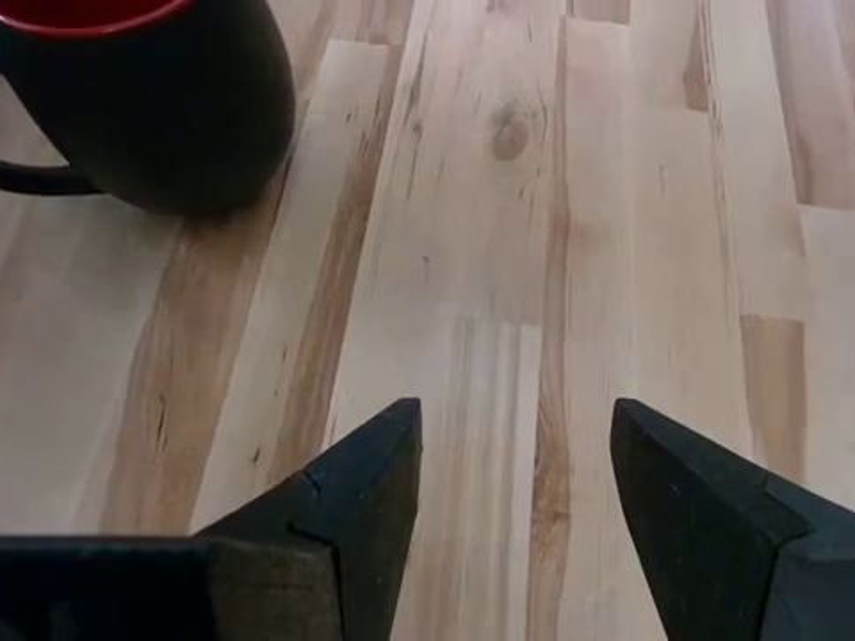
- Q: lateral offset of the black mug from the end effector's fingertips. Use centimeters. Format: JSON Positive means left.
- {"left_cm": 12.2}
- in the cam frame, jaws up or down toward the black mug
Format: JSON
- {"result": "up"}
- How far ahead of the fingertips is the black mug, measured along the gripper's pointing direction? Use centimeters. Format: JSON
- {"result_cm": 11.9}
